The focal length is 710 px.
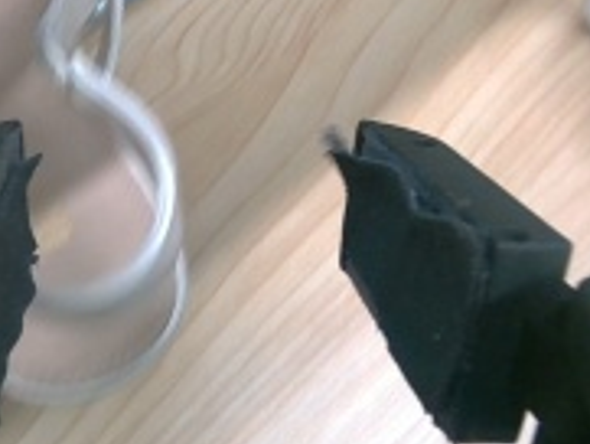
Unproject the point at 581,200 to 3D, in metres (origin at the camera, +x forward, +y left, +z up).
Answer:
(0.257, -0.092, 0.007)

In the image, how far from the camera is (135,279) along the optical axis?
8.41 inches

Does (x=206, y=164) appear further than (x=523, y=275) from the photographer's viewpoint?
Yes

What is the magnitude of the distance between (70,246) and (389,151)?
0.433ft

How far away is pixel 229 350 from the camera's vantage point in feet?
0.705

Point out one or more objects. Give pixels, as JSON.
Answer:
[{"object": "sandal", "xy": [14, 115]}]

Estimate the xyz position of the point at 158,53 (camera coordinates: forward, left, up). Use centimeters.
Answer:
(23.6, 4.7, 5.7)

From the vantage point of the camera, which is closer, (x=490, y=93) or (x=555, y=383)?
(x=555, y=383)

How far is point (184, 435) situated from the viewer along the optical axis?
0.674 feet

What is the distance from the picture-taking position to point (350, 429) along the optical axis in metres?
0.218

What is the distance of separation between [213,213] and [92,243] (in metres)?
0.039

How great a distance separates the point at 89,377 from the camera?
0.203m

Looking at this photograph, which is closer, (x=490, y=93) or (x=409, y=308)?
(x=409, y=308)

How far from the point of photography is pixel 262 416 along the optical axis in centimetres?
21.2

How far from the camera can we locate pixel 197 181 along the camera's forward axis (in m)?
0.227

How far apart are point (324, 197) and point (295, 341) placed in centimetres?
4.7

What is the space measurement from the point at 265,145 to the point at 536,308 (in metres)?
0.157

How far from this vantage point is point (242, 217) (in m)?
0.227
